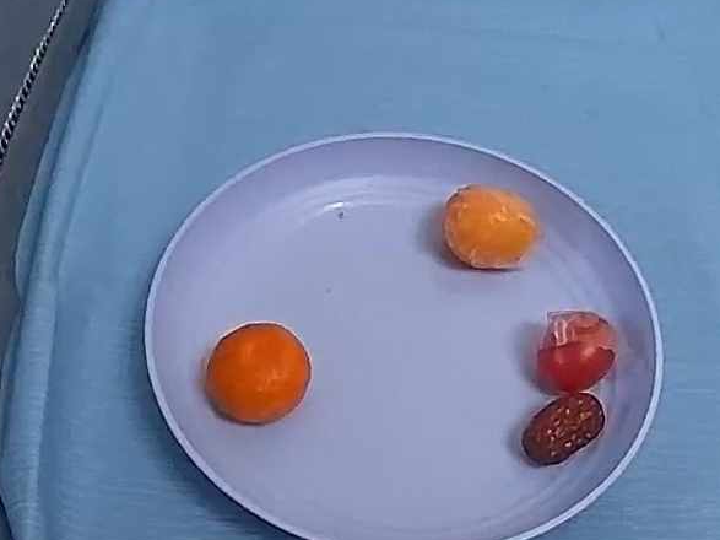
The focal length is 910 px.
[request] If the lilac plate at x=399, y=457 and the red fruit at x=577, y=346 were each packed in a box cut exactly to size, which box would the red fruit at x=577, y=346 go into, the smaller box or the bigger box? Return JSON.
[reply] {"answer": "the smaller box"}
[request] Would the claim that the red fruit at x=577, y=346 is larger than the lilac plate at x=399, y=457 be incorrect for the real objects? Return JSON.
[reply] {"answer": "yes"}
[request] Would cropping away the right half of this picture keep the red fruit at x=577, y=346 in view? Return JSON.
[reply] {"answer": "no"}
